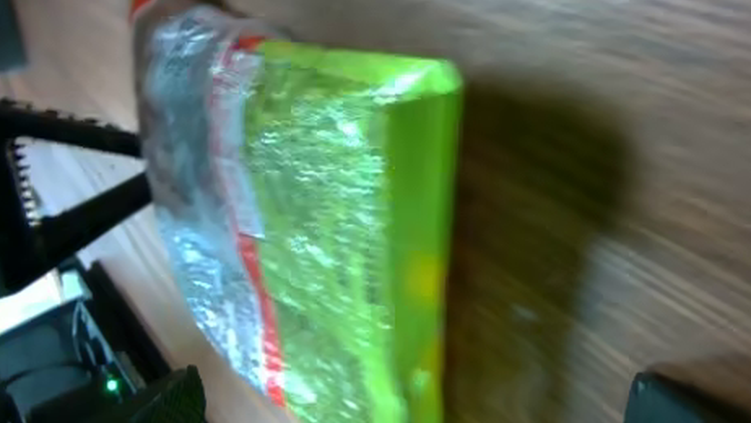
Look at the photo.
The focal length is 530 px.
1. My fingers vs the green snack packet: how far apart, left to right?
2.5 centimeters left
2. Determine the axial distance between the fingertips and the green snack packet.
3.1 centimeters
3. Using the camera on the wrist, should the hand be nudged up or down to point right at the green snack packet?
up
